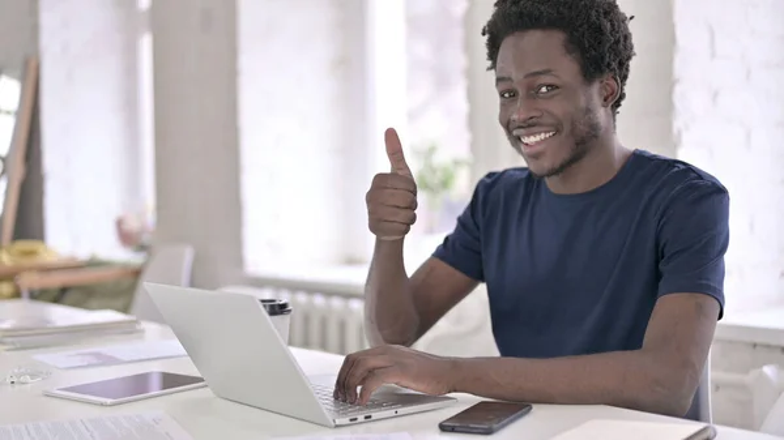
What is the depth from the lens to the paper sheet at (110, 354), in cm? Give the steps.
Opposite edges: (44, 362), (181, 346)
Real span across the view ~ 23.1 cm
Apparent span = sqrt((181 - 44)**2 + (362 - 346)**2) = 138 px
Focal length ~ 960 px
Depth = focal length * real span / apparent span = 960 * 23.1 / 138 = 160.7 cm
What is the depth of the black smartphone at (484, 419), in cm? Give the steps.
Opposite edges: (438, 425), (531, 405)
Real span across the view ~ 10.9 cm
Apparent span = sqrt((531 - 438)**2 + (425 - 405)**2) = 95 px
Depth = focal length * real span / apparent span = 960 * 10.9 / 95 = 110.1 cm
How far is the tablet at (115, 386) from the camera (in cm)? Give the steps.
Opposite edges: (44, 392), (206, 385)
Real span across the view ~ 22.6 cm
Apparent span = sqrt((206 - 44)**2 + (392 - 385)**2) = 162 px
Depth = focal length * real span / apparent span = 960 * 22.6 / 162 = 133.9 cm
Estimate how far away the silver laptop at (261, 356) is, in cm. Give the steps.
Opposite edges: (147, 282), (409, 414)
Real span across the view ~ 35.3 cm
Apparent span = sqrt((409 - 147)**2 + (414 - 282)**2) = 293 px
Depth = focal length * real span / apparent span = 960 * 35.3 / 293 = 115.7 cm
